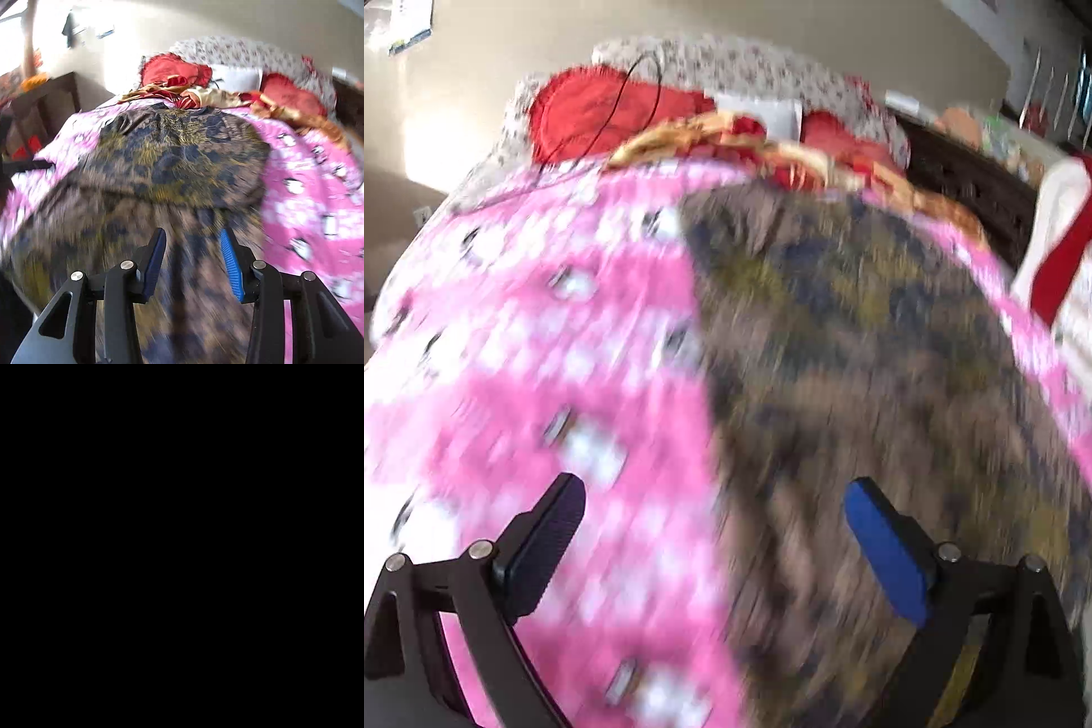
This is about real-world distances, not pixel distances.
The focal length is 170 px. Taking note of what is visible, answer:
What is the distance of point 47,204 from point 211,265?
333 millimetres

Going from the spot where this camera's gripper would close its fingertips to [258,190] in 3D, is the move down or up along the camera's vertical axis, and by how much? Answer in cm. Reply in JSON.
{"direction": "up", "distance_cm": 2.8}

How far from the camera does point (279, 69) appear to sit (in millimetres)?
728

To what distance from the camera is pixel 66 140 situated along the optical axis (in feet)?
1.411

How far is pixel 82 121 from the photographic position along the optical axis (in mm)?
505

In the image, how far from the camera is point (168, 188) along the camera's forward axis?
0.934 ft

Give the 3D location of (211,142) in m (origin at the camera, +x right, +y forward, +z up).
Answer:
(0.060, 0.344, 0.081)

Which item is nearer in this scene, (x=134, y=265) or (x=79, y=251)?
(x=134, y=265)

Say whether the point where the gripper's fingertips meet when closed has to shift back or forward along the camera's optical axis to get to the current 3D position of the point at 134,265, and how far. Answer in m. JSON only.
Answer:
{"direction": "back", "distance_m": 0.052}

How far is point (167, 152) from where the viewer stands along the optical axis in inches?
13.74

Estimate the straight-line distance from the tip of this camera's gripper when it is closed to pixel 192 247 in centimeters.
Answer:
9.6

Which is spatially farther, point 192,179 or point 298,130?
point 298,130

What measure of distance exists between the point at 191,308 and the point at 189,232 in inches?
4.09

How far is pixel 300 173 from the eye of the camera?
29.5cm

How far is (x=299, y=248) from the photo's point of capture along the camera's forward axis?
0.674ft

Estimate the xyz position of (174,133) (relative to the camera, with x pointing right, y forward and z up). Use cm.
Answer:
(-1.8, 38.6, 11.2)

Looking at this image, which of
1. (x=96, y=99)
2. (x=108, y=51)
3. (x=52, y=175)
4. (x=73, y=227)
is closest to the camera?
(x=73, y=227)

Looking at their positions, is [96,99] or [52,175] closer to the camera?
[52,175]

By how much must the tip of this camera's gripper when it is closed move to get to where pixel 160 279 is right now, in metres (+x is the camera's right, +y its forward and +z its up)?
(-0.038, 0.056, -0.075)

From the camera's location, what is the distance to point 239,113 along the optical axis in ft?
1.458

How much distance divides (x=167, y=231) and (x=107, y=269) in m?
0.101

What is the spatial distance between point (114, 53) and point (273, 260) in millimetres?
1739

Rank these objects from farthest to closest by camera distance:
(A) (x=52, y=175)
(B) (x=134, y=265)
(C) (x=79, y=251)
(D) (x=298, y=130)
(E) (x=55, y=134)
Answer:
(E) (x=55, y=134) → (D) (x=298, y=130) → (A) (x=52, y=175) → (C) (x=79, y=251) → (B) (x=134, y=265)

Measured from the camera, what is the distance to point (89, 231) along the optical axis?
237 mm

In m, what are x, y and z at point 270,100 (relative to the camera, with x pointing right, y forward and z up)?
(0.280, 0.458, 0.270)

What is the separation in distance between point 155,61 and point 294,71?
0.837 metres

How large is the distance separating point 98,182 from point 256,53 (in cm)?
103.9
